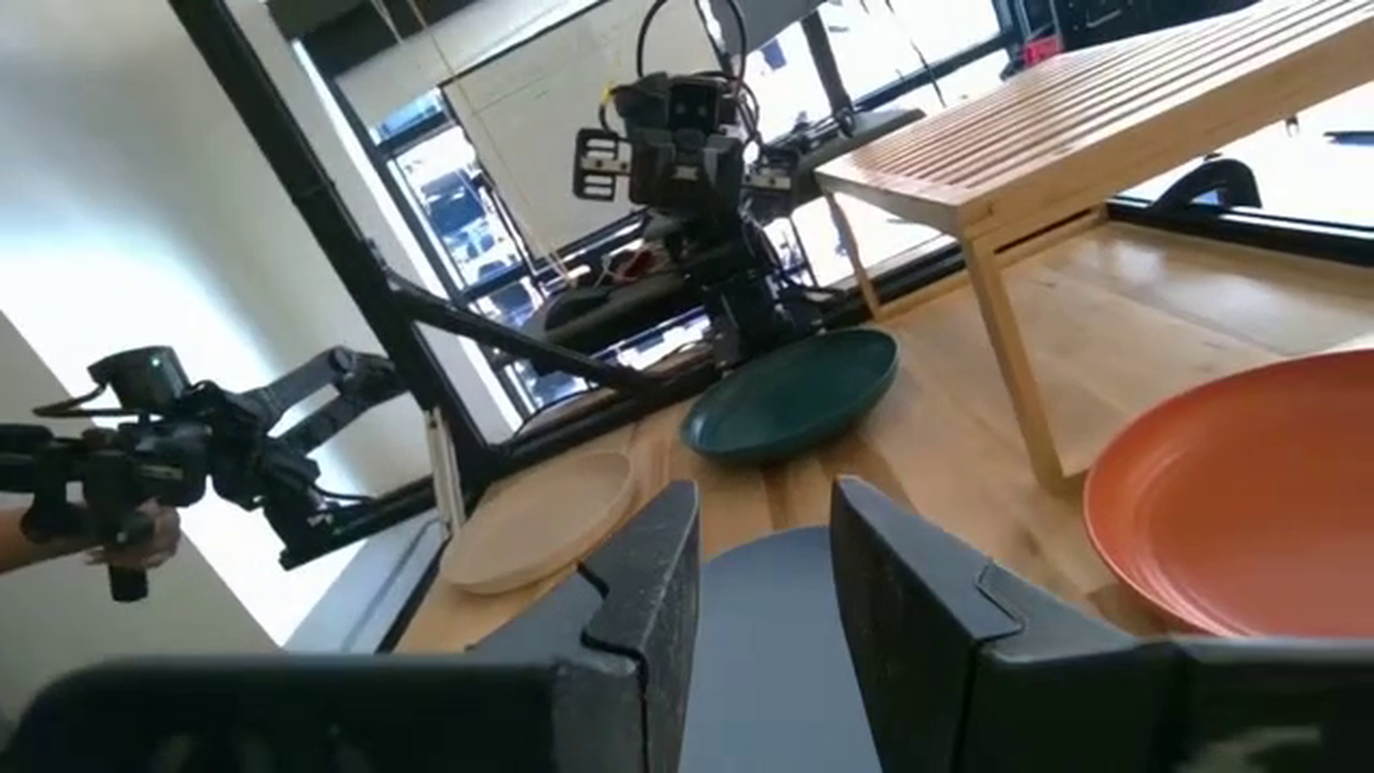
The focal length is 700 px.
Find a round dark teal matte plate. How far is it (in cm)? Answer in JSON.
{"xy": [799, 396], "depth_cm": 62.7}
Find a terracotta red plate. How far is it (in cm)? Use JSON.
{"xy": [1229, 497], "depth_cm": 30.8}
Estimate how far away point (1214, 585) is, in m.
0.280
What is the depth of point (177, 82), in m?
2.647
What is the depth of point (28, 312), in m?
2.022
